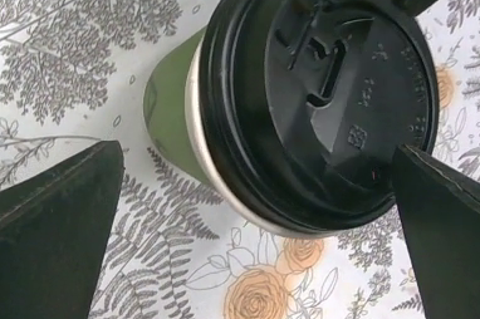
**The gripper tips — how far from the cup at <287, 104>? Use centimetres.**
The cup at <287, 104> is 2.3 centimetres away.

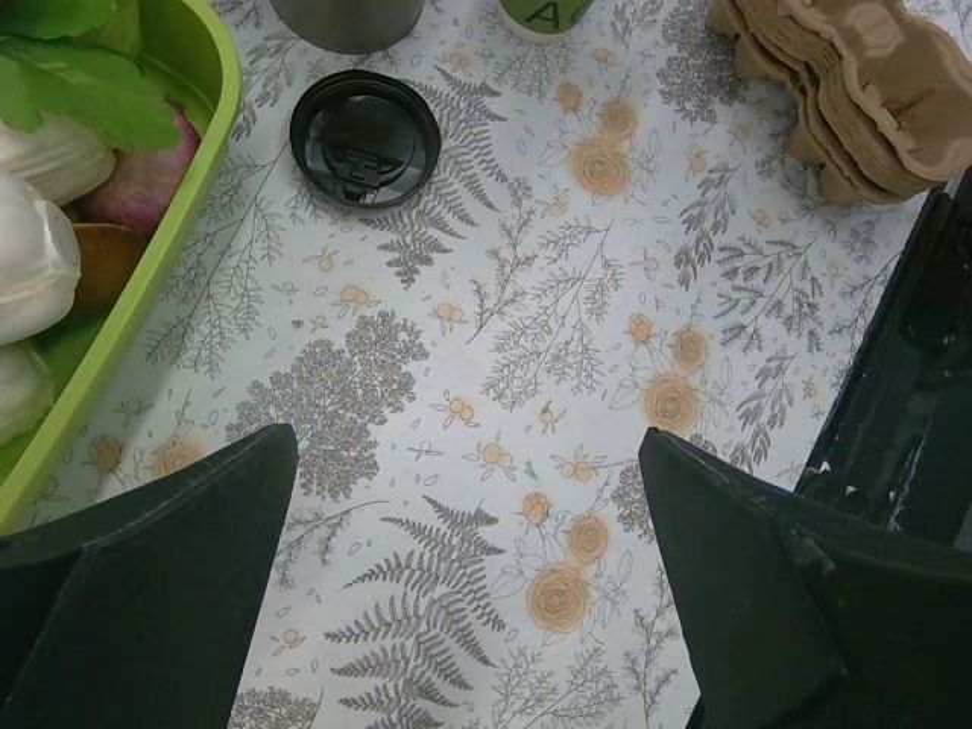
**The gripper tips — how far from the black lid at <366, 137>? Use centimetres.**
The black lid at <366, 137> is 29.3 centimetres away.

